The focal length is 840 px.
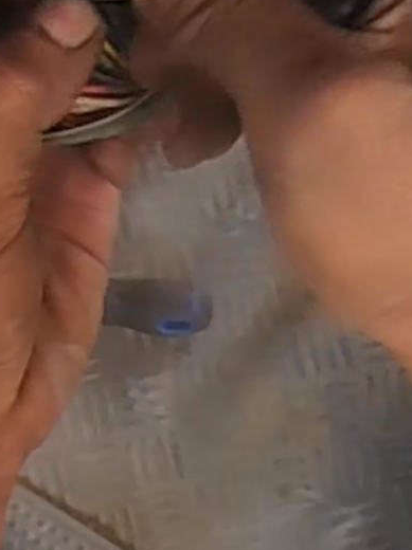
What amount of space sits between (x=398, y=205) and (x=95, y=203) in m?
0.116

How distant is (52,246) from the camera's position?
25.8 centimetres

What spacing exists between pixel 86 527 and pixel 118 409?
0.231ft

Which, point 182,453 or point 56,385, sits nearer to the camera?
point 56,385

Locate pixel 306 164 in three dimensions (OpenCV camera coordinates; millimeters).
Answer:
(19, -21, 170)

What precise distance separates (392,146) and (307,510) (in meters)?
0.325

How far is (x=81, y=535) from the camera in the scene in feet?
1.504

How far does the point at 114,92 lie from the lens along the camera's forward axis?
8.74 inches

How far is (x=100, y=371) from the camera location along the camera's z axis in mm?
482

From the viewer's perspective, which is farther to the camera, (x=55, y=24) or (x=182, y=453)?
(x=182, y=453)

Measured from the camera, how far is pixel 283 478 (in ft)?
1.528

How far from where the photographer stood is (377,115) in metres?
0.168

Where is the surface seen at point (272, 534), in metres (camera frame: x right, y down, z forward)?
(0.038, 0.144, 0.456)

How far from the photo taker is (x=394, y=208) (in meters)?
0.176

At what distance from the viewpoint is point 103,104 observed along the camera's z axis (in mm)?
222

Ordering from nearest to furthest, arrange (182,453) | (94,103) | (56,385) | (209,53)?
1. (209,53)
2. (94,103)
3. (56,385)
4. (182,453)

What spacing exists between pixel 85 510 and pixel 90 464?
27 millimetres

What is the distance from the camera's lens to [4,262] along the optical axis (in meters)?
0.209

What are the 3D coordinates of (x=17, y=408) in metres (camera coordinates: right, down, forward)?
(-0.056, 0.039, 0.242)

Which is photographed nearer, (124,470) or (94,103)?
(94,103)

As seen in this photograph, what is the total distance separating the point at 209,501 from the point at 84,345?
0.238 m

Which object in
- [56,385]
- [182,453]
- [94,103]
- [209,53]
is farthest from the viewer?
[182,453]

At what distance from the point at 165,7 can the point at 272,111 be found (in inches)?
1.53
